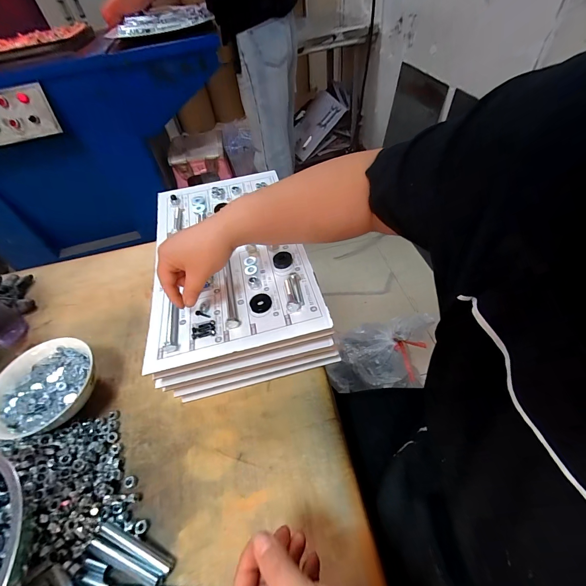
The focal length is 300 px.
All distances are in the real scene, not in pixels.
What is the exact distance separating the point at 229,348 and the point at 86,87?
137.1 cm

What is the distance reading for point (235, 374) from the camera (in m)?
0.42

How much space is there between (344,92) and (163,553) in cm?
238.2

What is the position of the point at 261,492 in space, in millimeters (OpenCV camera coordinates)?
(-37, 236, 352)

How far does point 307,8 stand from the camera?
1861 millimetres

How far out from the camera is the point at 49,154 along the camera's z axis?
1288mm

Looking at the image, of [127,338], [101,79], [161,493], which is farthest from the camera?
[101,79]

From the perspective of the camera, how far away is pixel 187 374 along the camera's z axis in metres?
0.39

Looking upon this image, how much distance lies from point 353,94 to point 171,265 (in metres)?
1.90

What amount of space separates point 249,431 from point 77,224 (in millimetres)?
1718

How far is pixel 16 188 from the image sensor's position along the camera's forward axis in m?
1.36

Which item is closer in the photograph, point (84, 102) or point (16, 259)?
point (84, 102)

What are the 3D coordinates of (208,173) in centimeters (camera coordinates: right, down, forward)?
(-46.5, -65.6, 163.4)

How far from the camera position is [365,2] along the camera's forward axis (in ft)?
5.37

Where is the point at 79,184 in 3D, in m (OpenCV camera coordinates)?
(-1.038, -0.524, 1.441)

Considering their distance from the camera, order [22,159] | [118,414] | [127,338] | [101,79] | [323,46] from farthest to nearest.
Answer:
[323,46] > [22,159] > [101,79] > [127,338] > [118,414]

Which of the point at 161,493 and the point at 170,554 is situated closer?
the point at 170,554

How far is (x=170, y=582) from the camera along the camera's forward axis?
0.31 metres

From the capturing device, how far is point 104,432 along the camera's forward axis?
1.346 ft

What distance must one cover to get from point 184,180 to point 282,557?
1.72 m

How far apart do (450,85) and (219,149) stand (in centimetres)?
110.4

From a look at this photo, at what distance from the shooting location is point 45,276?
0.65 m

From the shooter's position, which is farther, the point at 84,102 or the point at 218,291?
the point at 84,102
